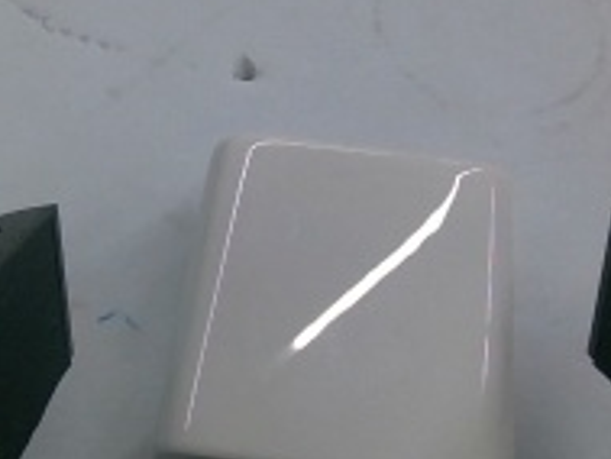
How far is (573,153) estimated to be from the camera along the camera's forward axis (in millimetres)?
142

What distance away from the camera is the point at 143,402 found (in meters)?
0.113

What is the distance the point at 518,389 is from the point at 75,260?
0.262 feet

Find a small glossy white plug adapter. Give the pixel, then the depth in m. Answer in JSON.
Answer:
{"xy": [344, 321], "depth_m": 0.100}

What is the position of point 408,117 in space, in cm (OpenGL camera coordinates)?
(2.1, 2.2, -14.3)

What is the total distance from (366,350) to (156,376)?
38 mm

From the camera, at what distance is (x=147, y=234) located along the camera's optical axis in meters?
0.127

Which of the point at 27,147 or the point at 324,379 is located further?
the point at 27,147

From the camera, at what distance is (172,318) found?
12.0 centimetres

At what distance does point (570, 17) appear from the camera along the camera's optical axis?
0.158 meters

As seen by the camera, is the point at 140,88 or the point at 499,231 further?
the point at 140,88

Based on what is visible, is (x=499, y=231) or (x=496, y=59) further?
(x=496, y=59)

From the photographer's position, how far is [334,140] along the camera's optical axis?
0.139m

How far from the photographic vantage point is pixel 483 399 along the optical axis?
91mm

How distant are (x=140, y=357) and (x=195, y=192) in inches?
1.30

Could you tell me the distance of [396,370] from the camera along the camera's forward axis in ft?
0.319

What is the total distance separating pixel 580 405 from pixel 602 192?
1.69 inches

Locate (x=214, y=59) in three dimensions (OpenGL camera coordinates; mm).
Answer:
(-19, 35, -146)
